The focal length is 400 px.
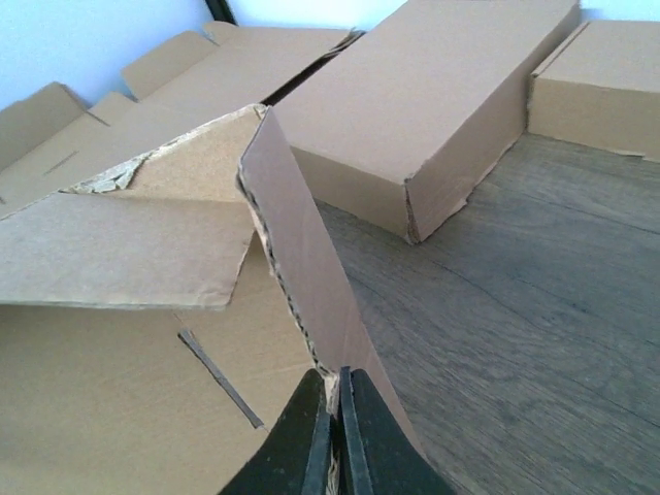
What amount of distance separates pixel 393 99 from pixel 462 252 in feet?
0.454

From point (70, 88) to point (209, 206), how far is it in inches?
27.47

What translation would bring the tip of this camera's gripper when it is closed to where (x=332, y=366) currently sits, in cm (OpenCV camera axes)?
(-0.1, -0.6, 0.1)

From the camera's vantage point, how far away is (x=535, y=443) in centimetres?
20.3

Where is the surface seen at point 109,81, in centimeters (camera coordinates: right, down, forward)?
(-37.1, -28.1, 67.6)

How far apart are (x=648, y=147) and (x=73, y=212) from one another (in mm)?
356

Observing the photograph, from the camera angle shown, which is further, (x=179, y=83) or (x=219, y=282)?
(x=179, y=83)

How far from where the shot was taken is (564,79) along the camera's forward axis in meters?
0.300

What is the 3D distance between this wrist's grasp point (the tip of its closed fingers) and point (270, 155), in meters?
0.061

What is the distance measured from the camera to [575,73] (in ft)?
0.985

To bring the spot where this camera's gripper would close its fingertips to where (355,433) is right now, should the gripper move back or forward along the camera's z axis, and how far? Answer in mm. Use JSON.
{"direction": "back", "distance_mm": 29}

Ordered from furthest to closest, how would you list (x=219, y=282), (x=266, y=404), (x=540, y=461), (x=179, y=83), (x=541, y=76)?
(x=179, y=83)
(x=541, y=76)
(x=540, y=461)
(x=266, y=404)
(x=219, y=282)

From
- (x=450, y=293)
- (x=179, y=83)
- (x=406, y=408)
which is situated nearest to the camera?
(x=406, y=408)

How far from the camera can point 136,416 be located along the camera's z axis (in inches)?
6.26

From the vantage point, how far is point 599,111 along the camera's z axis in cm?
29.6

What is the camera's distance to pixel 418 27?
15.91 inches

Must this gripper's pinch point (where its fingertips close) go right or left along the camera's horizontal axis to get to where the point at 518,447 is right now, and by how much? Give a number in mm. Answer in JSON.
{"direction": "right", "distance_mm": 96}

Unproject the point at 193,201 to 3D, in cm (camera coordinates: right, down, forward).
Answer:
(-3.8, -1.3, 11.3)

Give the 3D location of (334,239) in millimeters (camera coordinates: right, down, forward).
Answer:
(5, -6, 336)

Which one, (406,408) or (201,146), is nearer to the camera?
(201,146)

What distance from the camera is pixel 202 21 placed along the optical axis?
29.33 inches

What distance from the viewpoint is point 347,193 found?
32.6cm

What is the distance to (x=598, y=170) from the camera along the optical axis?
30.0cm

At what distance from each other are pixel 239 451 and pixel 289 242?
0.390 feet

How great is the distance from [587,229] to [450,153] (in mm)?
106

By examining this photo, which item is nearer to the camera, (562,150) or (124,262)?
(124,262)

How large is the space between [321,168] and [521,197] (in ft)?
0.514
